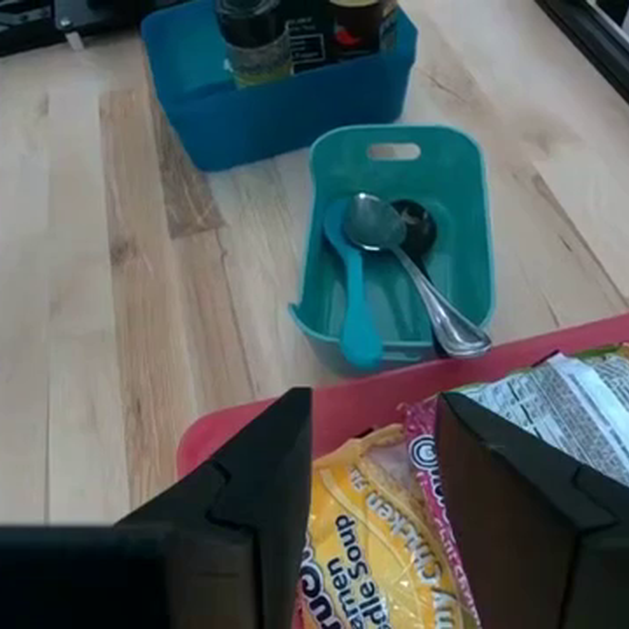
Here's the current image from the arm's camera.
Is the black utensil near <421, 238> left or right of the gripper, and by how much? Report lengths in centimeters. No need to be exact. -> 5 to the right
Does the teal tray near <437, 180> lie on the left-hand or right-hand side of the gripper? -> right
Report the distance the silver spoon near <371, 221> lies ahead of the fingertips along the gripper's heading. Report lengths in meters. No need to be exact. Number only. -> 0.27
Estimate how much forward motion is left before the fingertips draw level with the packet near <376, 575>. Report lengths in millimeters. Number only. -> 86
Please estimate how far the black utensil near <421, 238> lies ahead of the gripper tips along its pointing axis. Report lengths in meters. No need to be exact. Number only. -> 0.27
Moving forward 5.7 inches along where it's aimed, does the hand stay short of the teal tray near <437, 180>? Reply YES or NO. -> YES.
